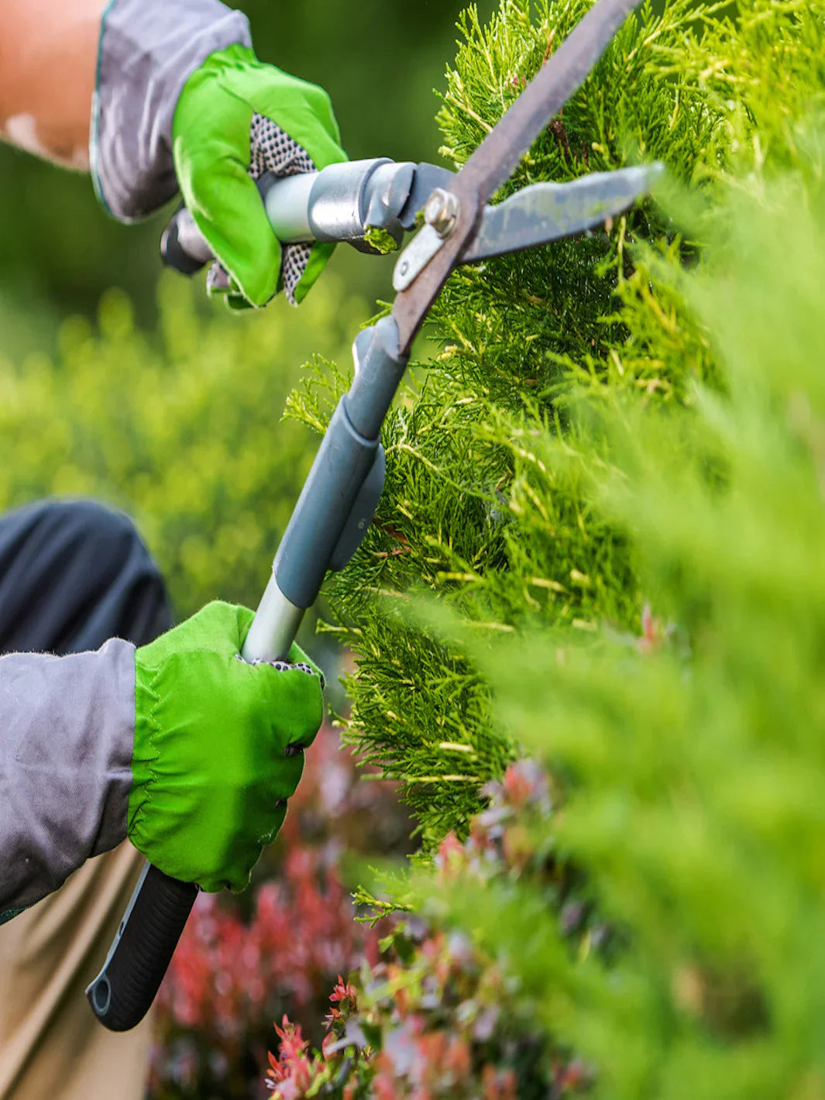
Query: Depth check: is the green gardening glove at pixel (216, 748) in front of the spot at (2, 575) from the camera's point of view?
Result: yes
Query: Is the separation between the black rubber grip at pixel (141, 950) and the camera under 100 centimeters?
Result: yes
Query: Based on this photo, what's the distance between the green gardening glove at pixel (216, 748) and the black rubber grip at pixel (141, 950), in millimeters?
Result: approx. 110 millimeters
